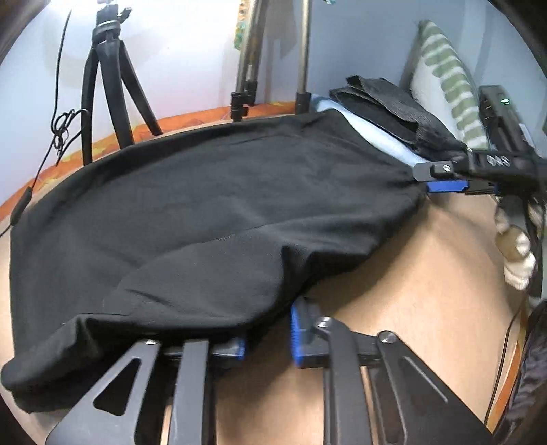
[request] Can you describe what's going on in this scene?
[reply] A dark piece of cloth is stretched and draped over a tan surface, with black gripper jaws at the bottom of the view and another gripper reaching in from the right. Behind it are a black tripod, some upright poles and more folded dark fabric. A green-and-white striped item sits toward the upper right.
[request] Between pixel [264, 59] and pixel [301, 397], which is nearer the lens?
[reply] Pixel [301, 397].
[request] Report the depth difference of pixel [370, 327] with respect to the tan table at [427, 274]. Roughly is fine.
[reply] -3 cm.
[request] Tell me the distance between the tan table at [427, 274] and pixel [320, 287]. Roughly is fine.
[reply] 11 cm.
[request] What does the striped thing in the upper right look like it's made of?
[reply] Some kind of fabric
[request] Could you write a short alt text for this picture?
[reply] Robot grippers hold a piece of dark cloth above a tan tabletop.
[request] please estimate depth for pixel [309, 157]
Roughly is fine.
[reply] 21 cm.
